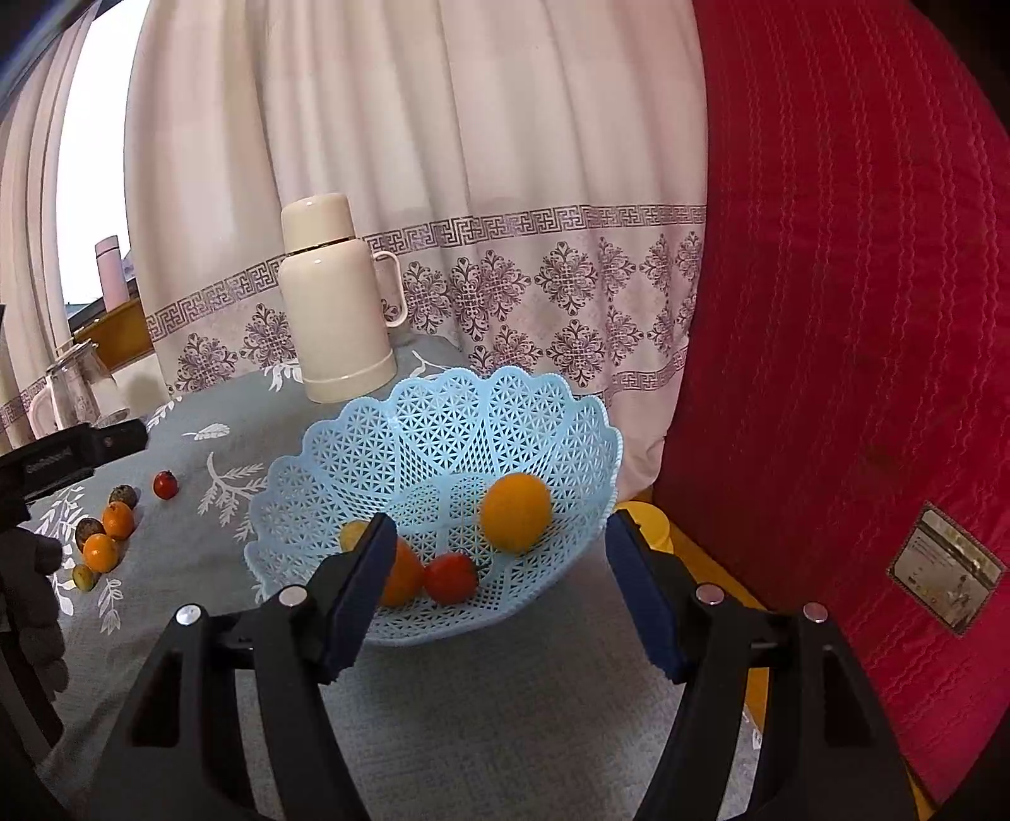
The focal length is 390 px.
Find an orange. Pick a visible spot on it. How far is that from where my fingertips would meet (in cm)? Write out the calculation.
Where the fingertips would meet: pixel (504, 524), depth ~ 12.9 cm
Orange: pixel (517, 503), depth ~ 19.6 cm
Forward = object depth - fingertip depth = 19.6 - 12.9 = 6.7 cm
Right of the fingertips ~ 0.7 cm
Down from the fingertips ~ 0.8 cm
Straight-line distance = sqrt(forward**2 + right**2 + down**2) = sqrt(6.7**2 + 0.7**2 + 0.8**2) = 6.8 cm
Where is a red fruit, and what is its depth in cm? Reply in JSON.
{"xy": [450, 577], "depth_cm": 17.2}
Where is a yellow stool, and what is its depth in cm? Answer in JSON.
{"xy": [650, 520], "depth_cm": 97.8}
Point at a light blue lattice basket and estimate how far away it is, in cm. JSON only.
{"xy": [418, 457], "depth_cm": 28.7}
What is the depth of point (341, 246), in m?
0.381
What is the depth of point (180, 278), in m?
0.488
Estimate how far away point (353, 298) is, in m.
0.407
